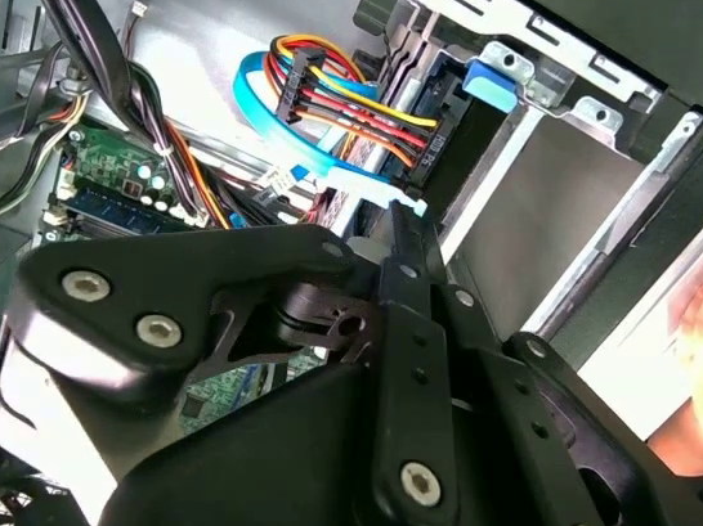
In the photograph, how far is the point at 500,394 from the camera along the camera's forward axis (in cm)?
8.8

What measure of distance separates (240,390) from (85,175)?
0.189 metres

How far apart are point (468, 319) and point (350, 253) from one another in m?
0.030

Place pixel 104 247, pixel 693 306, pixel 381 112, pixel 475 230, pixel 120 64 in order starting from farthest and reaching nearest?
pixel 693 306 > pixel 475 230 > pixel 120 64 > pixel 381 112 > pixel 104 247

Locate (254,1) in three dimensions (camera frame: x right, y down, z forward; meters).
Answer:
(-0.054, -0.146, 0.287)

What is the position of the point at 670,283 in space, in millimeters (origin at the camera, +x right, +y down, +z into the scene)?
(243, 16, 378)

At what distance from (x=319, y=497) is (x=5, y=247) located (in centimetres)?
34.1

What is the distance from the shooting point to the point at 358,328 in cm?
11.0

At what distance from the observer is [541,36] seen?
5.50 inches

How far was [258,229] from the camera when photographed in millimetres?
106

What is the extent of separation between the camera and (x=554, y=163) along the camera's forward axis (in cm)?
25.8

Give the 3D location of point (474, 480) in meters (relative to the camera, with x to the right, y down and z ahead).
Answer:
(0.019, 0.034, 0.078)

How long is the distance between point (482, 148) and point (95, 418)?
0.143 metres

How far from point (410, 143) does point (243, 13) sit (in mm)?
180

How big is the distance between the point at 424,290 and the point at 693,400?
0.425 meters

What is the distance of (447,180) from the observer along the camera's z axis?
0.581 ft

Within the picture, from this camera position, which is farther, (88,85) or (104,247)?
(88,85)

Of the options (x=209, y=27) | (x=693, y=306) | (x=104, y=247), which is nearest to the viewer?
(x=104, y=247)

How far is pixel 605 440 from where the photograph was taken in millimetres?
97

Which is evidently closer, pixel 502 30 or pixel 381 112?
pixel 502 30

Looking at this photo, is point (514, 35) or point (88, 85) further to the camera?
point (88, 85)

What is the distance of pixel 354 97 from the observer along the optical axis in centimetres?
16.3

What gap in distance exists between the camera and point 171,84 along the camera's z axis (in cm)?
30.8
